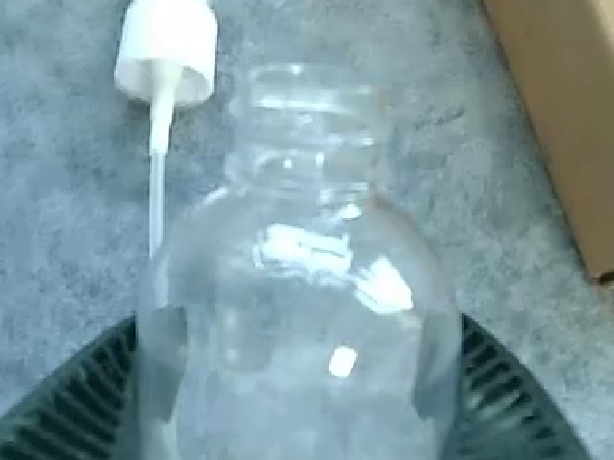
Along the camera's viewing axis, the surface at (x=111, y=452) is 9.3cm out.
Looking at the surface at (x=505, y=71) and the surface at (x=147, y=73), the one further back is the surface at (x=505, y=71).
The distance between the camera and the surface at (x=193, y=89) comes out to 16.0cm.
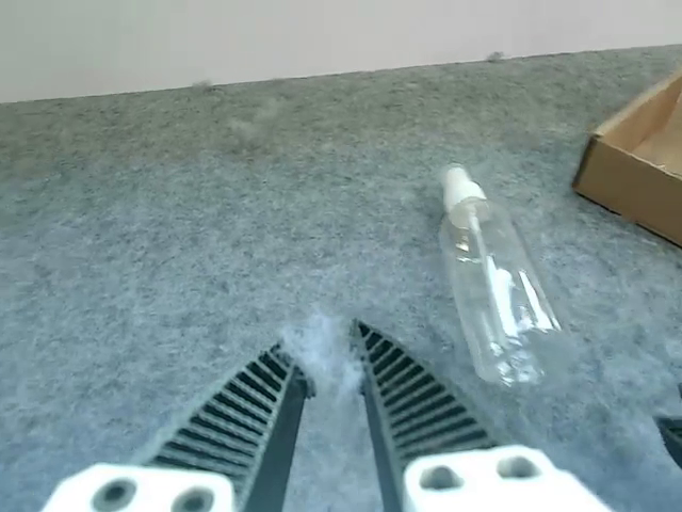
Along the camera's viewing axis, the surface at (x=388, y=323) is 24.0cm out.
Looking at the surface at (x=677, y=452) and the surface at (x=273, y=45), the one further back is the surface at (x=273, y=45).
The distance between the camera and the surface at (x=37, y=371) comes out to 22.5cm.
